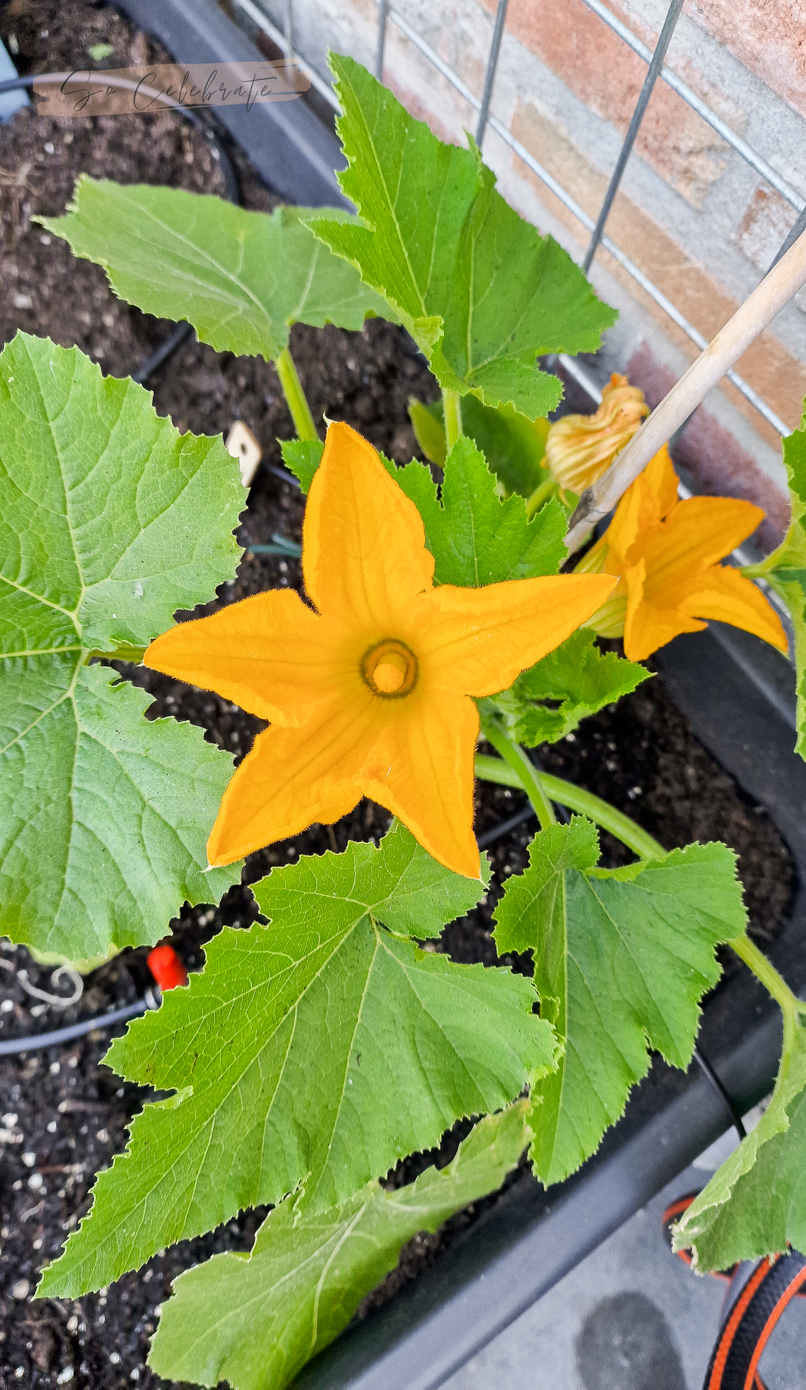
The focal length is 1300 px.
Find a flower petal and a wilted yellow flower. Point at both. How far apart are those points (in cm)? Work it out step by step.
Flower petal: pixel (361, 538), depth: about 36.0 cm
Wilted yellow flower: pixel (595, 435), depth: about 47.9 cm
Offset in the image plane: about 9.8 cm
Depth offset = 47.9 - 36.0 = 11.9 cm
Total distance = sqrt(offset in the image plane^2 + depth offset^2) = sqrt(9.8^2 + 11.9^2) = 15.4 cm
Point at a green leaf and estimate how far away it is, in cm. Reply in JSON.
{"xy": [307, 1055], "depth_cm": 41.5}
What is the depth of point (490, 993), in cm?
41.5
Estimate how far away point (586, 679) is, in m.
0.448
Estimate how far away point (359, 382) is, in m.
0.701
